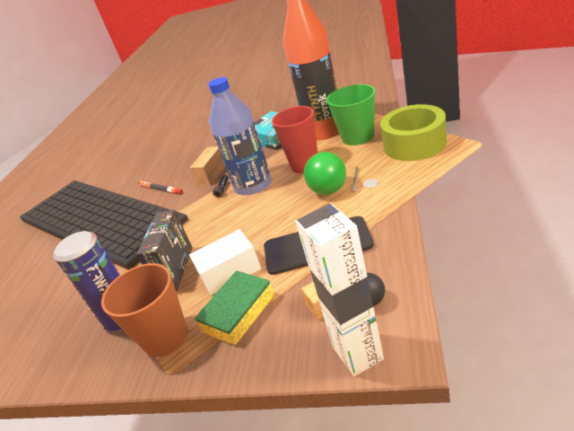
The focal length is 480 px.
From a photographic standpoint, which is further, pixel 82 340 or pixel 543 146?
pixel 543 146

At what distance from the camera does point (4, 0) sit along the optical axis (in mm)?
3747

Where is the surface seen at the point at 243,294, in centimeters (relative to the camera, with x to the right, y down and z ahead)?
(-5.3, 9.6, 59.1)

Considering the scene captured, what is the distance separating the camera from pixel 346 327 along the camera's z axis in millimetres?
453

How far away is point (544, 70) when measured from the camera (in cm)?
285.0

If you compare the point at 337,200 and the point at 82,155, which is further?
the point at 82,155

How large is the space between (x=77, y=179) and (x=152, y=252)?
52.0cm

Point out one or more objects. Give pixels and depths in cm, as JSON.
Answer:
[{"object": "cup", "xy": [353, 116], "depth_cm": 82.2}, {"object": "bottle", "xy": [238, 140], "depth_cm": 76.1}]

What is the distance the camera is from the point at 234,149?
2.523 ft

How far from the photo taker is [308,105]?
87.6 centimetres

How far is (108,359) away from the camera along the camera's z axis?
598 millimetres

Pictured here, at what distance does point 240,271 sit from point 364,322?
233 millimetres

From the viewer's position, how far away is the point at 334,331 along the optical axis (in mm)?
483

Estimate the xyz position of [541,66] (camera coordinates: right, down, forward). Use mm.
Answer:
(1524, -890, 2898)

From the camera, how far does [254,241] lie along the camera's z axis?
715 mm

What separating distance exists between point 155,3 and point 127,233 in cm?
395.2

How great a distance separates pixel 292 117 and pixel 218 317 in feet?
1.31

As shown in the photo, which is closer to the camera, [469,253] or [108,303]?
[108,303]
